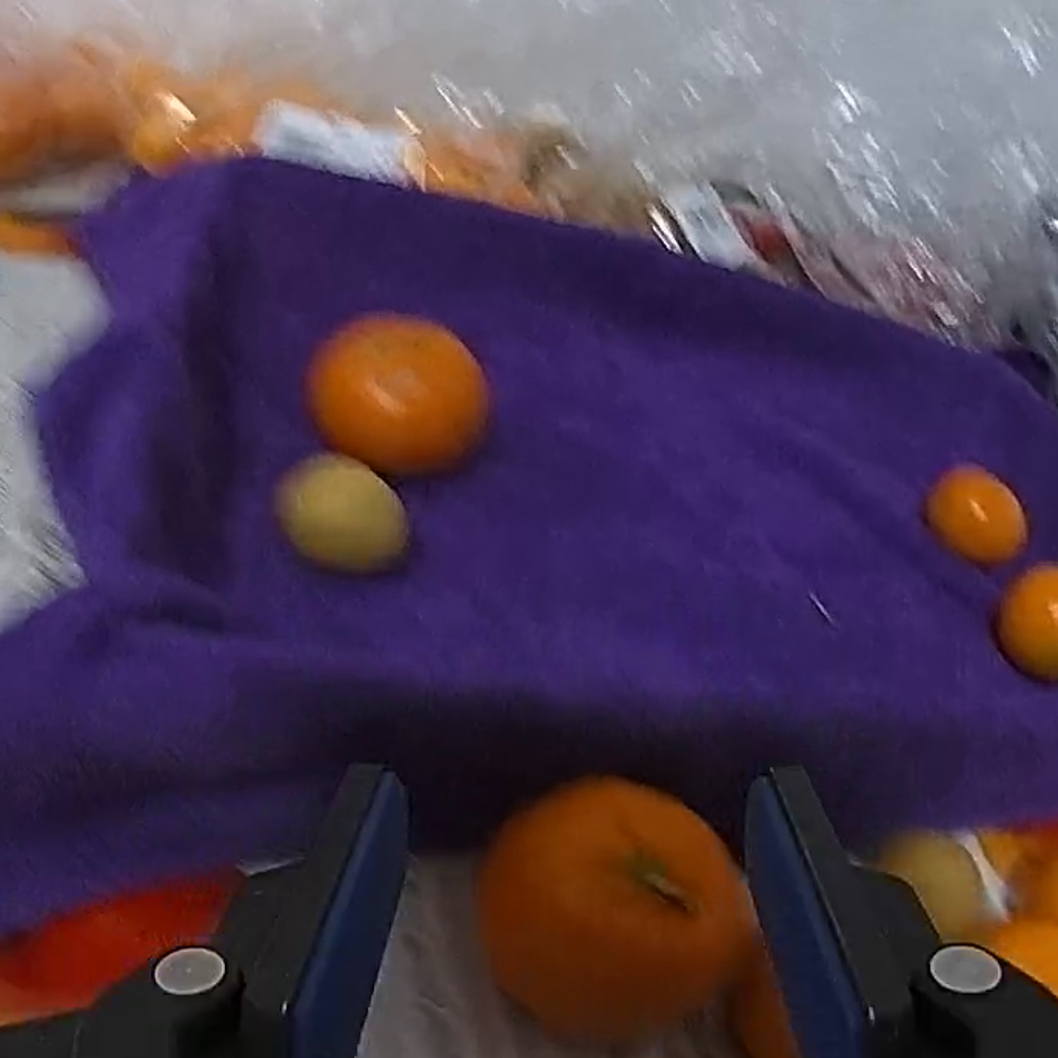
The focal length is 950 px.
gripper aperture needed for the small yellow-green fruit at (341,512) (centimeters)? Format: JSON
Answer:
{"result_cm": 2.8}
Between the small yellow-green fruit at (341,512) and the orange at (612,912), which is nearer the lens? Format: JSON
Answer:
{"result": "orange"}
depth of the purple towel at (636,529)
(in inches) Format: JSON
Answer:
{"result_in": 9.8}
